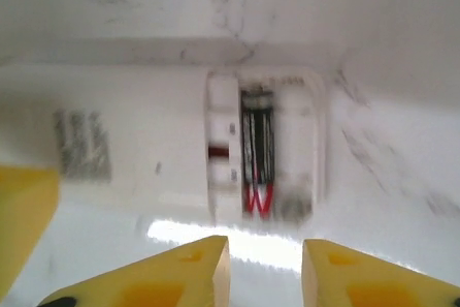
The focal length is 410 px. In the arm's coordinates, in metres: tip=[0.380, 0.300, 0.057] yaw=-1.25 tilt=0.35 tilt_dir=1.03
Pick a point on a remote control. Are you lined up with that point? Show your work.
Remote control: pixel (130, 144)
Where the gripper would land: (300, 180)
Offset right in the picture ~ -0.055 m
Offset up in the picture ~ 0.014 m
Picture right, in the arm's axes = (cos(yaw), sin(yaw)) = (cos(-1.25), sin(-1.25)) = (0.315, -0.949)
Picture up, in the arm's axes = (-sin(yaw), cos(yaw)) = (0.949, 0.315)
Move = offset right * picture right + offset up * picture up = -0.055 * (0.315, -0.949) + 0.014 * (0.949, 0.315) = (-0.004, 0.057) m
Target = tip + move = (0.380, 0.300) + (-0.004, 0.057) = (0.376, 0.357) m
Length of the move = sqrt((-0.004)**2 + 0.057**2) = 0.057 m
Lined up (within 0.02 m)? 0.057 >= 0.02, so no
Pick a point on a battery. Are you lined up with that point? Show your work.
Battery: pixel (257, 150)
Where the gripper would land: (300, 180)
Offset right in the picture ~ -0.012 m
Offset up in the picture ~ 0.014 m
Picture right, in the arm's axes = (cos(yaw), sin(yaw)) = (cos(-1.25), sin(-1.25)) = (0.315, -0.949)
Picture up, in the arm's axes = (-sin(yaw), cos(yaw)) = (0.949, 0.315)
Move = offset right * picture right + offset up * picture up = -0.012 * (0.315, -0.949) + 0.014 * (0.949, 0.315) = (0.010, 0.016) m
Target = tip + move = (0.380, 0.300) + (0.010, 0.016) = (0.390, 0.316) m
Length of the move = sqrt(0.010**2 + 0.016**2) = 0.019 m
Lined up (within 0.02 m)? 0.019 < 0.02, so yes
